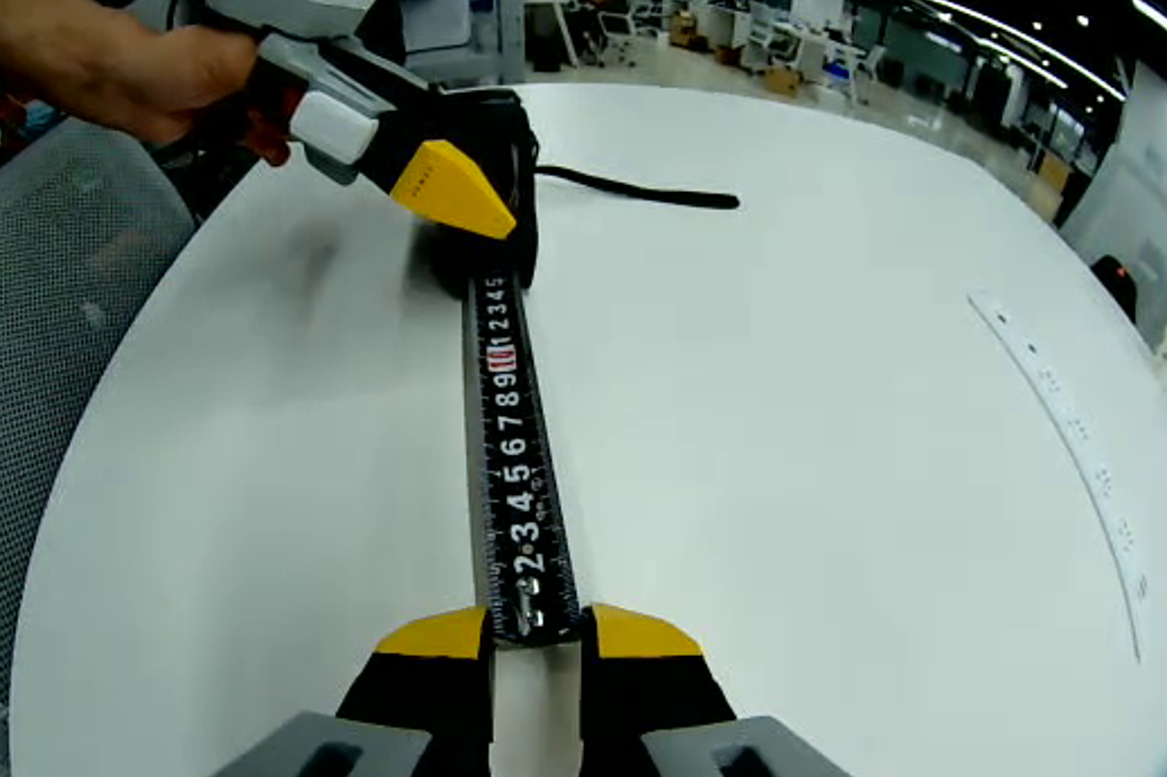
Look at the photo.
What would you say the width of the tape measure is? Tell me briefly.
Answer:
The true width of the tape measure is 2.4 centimetres.
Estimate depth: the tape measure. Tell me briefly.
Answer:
The depth of the tape measure is 11.2 centimetres.
